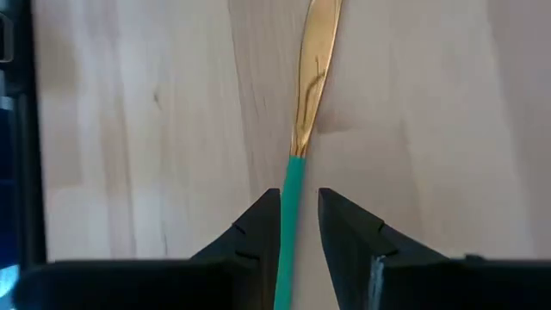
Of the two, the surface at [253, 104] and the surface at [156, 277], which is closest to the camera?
surface at [156, 277]
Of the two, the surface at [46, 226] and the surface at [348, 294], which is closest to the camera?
surface at [348, 294]
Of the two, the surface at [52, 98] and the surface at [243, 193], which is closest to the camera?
surface at [243, 193]
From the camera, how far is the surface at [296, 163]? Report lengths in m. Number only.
0.175
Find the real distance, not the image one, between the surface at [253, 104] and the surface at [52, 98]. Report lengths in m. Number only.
0.194
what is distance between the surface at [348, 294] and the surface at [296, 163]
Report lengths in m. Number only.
0.103
